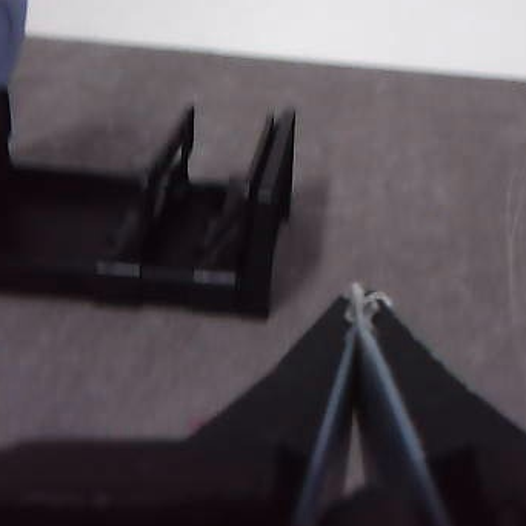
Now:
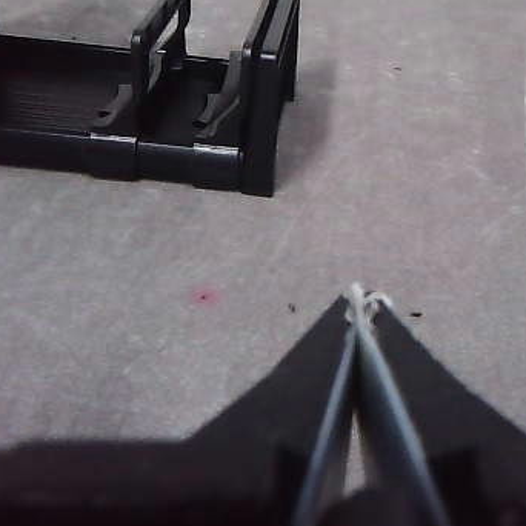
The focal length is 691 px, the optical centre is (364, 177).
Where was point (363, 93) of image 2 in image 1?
[355, 211]
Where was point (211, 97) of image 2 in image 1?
[211, 222]
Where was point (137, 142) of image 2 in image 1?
[141, 268]
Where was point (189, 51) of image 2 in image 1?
[192, 178]
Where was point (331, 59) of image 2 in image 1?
[324, 177]
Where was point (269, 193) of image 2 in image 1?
[265, 316]
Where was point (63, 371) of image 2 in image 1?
hidden
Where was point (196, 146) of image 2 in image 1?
[196, 271]
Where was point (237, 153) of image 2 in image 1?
[235, 276]
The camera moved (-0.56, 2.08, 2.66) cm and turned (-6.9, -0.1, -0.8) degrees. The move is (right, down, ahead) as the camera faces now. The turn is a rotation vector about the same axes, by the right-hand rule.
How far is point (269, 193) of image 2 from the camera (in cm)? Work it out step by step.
In image 1: (265, 316)
Lens distortion: small
Without the rotation = (265, 316) rotated by (6.9, 0.1, 0.8) degrees = (267, 230)
Shift in y = 230 - 193 = 37 px
Pixels from centre = 230 - 177 = 53 px
Depth = (focal length * move down - pixels from centre * move ahead) / shift = (691 * 2.08 - 53 * 2.66) / 37 = (1437.28 - 140.98) / 37 = 1296.3 / 37 = 35.0 cm
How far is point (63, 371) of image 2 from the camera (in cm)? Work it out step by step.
In image 1: hidden, so can't triangulate
Depth by eye: about 25.1 cm
